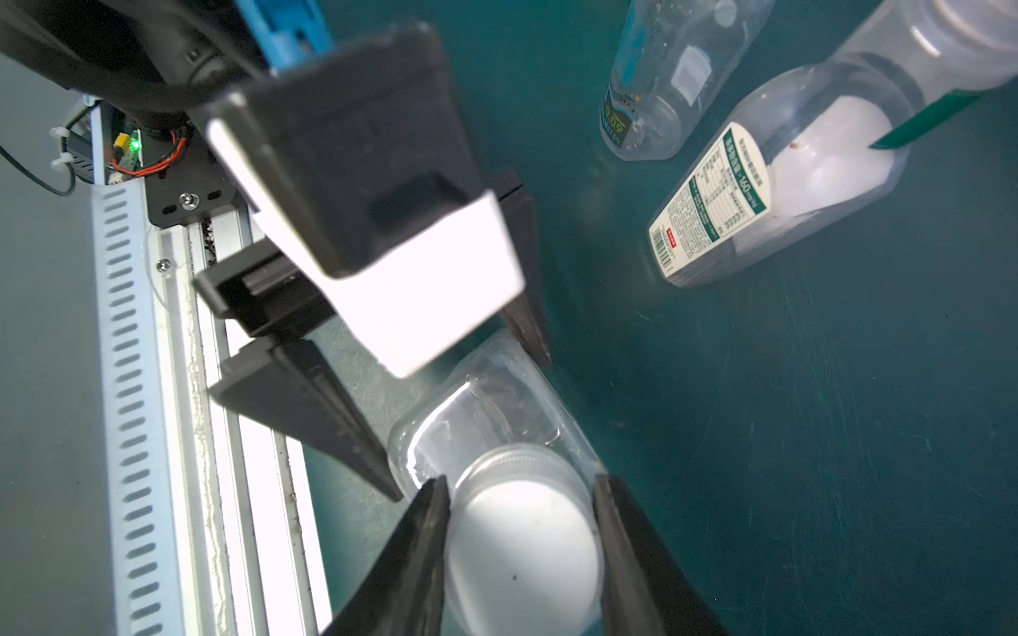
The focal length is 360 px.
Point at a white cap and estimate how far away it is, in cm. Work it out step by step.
Position in the image: (525, 562)
Edges: (447, 540), (599, 540)
Span in pixels = 599 − 447 = 152 px
Real span ≈ 3.5 cm
Distance from the camera = focal length × real span ÷ span in pixels = 360 × 3.5 ÷ 152 = 8.3 cm
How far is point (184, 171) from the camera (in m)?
0.28
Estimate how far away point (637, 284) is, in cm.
27.3
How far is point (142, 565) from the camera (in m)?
0.23
